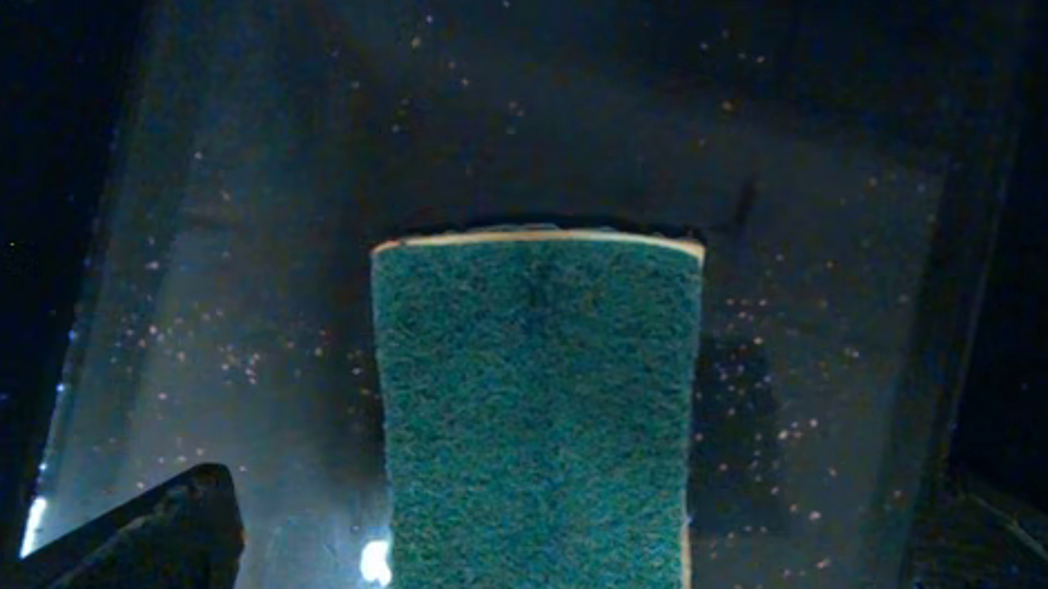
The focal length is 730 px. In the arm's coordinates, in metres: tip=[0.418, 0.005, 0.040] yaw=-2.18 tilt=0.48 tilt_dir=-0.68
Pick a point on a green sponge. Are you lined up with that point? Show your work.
Green sponge: at (536, 436)
Where the gripper would land: (565, 445)
Offset right in the picture ≈ -0.005 m
Offset up in the picture ≈ 0.002 m
Picture right, in the arm's axes = (cos(yaw), sin(yaw)) = (cos(-2.18), sin(-2.18)) = (-0.572, -0.820)
Picture up, in the arm's axes = (-sin(yaw), cos(yaw)) = (0.820, -0.572)
Move = offset right × picture right + offset up × picture up = -0.005 × (-0.572, -0.820) + 0.002 × (0.820, -0.572) = (0.004, 0.003) m
Target = tip + move = (0.418, 0.005) + (0.004, 0.003) = (0.422, 0.008) m
Distance to move = √(0.004² + 0.003²) = 0.005 m
Lined up (within 0.02 m)? 0.005 < 0.02, so yes
